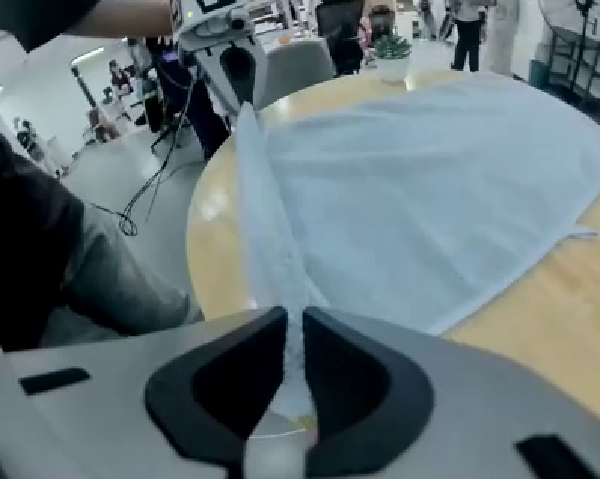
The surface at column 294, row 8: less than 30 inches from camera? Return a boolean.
false
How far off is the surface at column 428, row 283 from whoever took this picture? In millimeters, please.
~138 millimeters
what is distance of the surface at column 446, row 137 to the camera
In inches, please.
~8.4 inches
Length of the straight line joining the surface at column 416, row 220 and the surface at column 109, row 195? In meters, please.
~2.838 meters
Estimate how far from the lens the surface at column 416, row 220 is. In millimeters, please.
~165 millimeters
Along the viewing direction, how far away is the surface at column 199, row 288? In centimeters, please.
~17.4 centimeters
